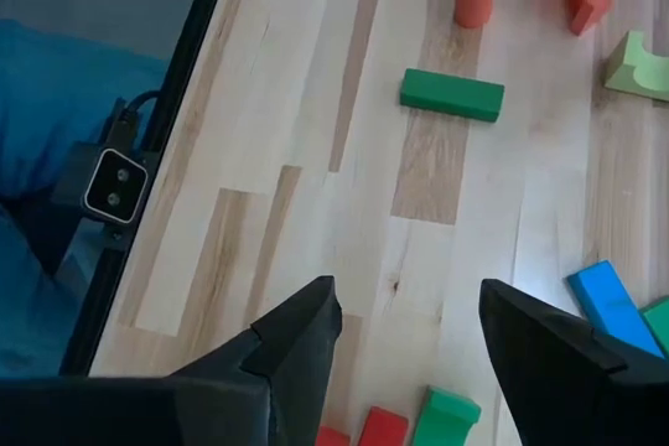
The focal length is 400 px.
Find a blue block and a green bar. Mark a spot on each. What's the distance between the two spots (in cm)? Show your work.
Blue block: pixel (596, 285), depth: about 25.0 cm
Green bar: pixel (454, 94), depth: about 29.4 cm
Offset across the image: about 15.6 cm
Depth offset = 29.4 - 25.0 = 4.4 cm
Total distance = sqrt(offset across the image^2 + depth offset^2) = sqrt(15.6^2 + 4.4^2) = 16.2 cm
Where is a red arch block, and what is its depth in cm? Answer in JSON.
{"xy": [585, 22], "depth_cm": 30.2}
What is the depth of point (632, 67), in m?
0.275
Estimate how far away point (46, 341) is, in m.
0.543
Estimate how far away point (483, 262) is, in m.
0.273
